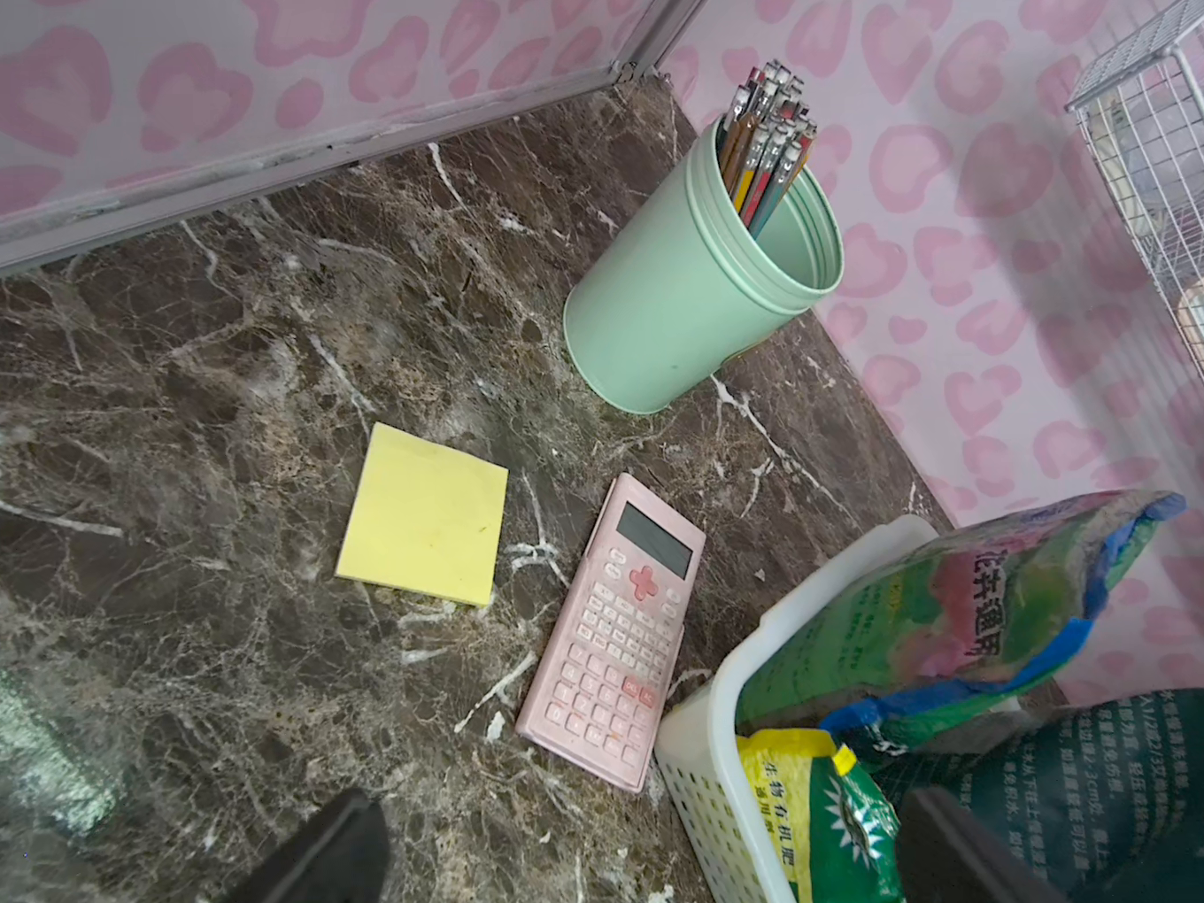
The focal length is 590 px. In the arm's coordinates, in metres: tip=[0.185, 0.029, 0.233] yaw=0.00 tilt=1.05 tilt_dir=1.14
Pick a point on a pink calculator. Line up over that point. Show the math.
Pink calculator: pixel (613, 634)
Where the gripper would land: (333, 794)
Error right in the picture ~ 0.130 m
Error up in the picture ~ 0.077 m
Picture right, in the arm's axes = (cos(yaw), sin(yaw)) = (cos(0.00), sin(0.00)) = (1.000, 0.000)
Picture up, in the arm's axes = (-sin(yaw), cos(yaw)) = (0.000, 1.000)
Move = error right * picture right + error up * picture up = 0.130 * (1.000, 0.000) + 0.077 * (0.000, 1.000) = (0.130, 0.077) m
New position = tip + move = (0.185, 0.029) + (0.130, 0.077) = (0.315, 0.106) m
Distance to move = sqrt(0.130**2 + 0.077**2) = 0.151 m
Lined up before moving (within 0.02 m)? 0.151 >= 0.02, so no
